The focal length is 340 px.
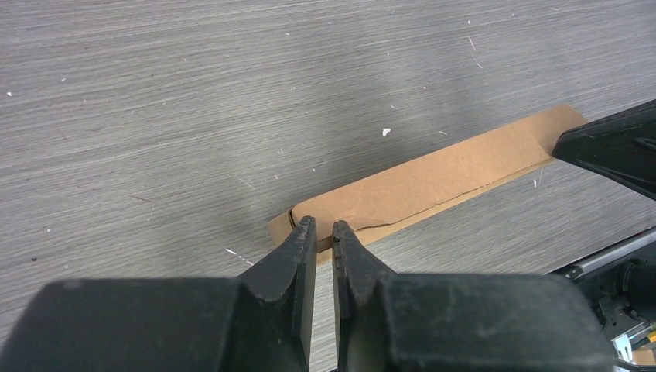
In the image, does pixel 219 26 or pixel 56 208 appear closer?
pixel 56 208

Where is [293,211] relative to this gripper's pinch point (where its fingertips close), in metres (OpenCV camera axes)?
(-0.014, -0.007, 0.009)

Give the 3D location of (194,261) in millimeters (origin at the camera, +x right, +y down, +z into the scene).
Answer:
(-108, 59, 269)

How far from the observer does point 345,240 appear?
0.114 metres

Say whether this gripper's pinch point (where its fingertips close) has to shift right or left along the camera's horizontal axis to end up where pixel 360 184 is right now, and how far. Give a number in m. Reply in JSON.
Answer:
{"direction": "right", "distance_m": 0.019}

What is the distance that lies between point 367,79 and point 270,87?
3.78 inches

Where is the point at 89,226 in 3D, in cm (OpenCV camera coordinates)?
(-18.2, 2.9, 25.3)

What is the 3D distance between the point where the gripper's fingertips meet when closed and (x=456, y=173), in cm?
8.3

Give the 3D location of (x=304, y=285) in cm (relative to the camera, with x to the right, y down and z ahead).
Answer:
(-0.6, 2.6, 9.0)

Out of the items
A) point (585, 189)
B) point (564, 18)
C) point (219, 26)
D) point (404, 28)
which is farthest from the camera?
point (564, 18)

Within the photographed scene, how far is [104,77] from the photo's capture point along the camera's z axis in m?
0.268

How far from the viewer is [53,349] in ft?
0.097

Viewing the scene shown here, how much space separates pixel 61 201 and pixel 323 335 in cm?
23.4

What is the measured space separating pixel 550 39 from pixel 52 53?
1.684 feet

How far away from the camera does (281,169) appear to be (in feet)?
0.974

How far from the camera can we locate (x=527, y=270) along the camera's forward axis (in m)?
0.353

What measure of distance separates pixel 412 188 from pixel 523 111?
28.6cm

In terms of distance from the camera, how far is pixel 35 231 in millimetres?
244

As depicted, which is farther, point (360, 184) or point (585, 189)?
point (585, 189)

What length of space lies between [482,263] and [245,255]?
23.5cm

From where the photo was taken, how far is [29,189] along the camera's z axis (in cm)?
24.6

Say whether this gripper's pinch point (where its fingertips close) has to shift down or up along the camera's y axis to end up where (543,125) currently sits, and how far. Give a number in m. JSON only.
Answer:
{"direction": "up", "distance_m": 0.056}

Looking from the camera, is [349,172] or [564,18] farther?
[564,18]

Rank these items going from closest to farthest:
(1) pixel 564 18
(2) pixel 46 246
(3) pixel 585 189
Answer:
(2) pixel 46 246
(3) pixel 585 189
(1) pixel 564 18

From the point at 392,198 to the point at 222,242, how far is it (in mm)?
167

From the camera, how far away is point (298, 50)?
315 millimetres

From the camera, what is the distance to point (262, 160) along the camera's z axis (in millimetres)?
294
